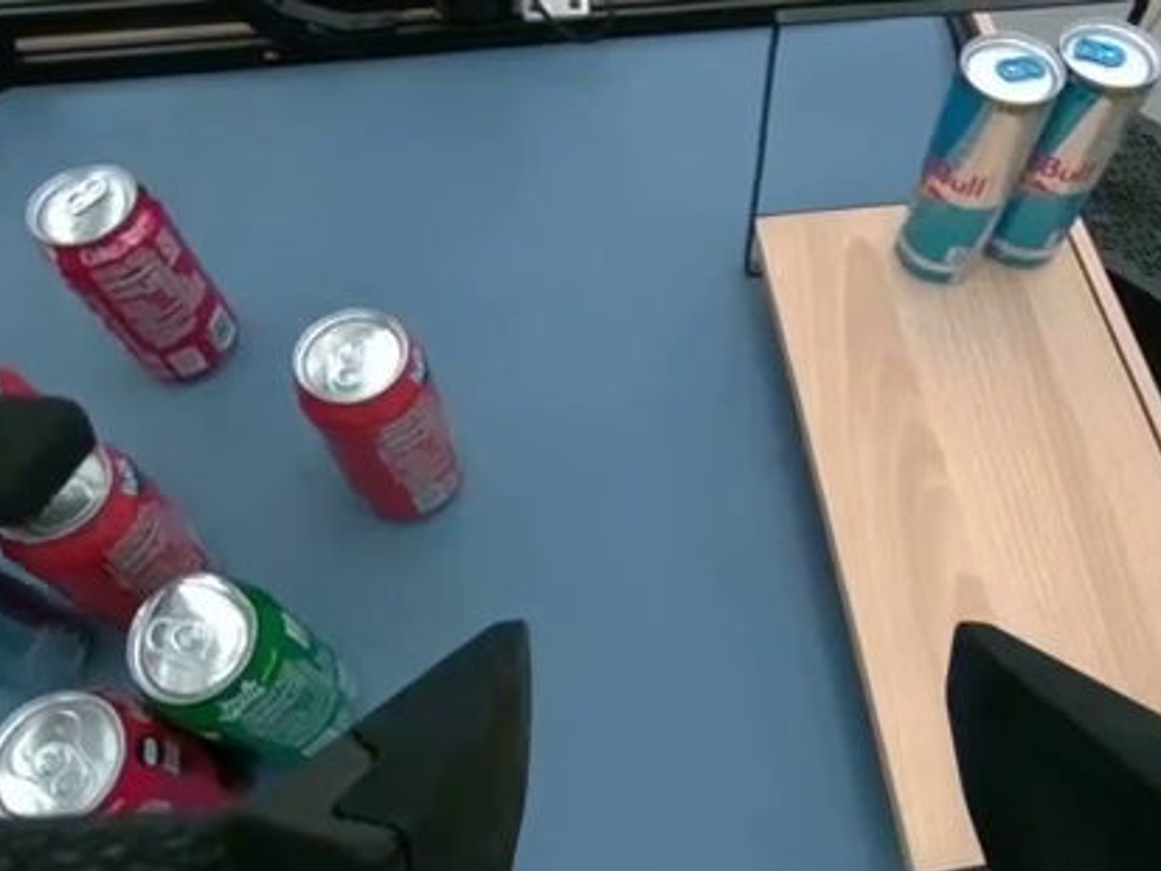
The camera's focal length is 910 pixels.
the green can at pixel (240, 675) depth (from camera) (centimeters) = 35.7
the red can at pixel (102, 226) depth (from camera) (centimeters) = 46.1
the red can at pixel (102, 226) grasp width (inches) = 2.3
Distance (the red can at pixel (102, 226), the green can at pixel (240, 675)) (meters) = 0.264
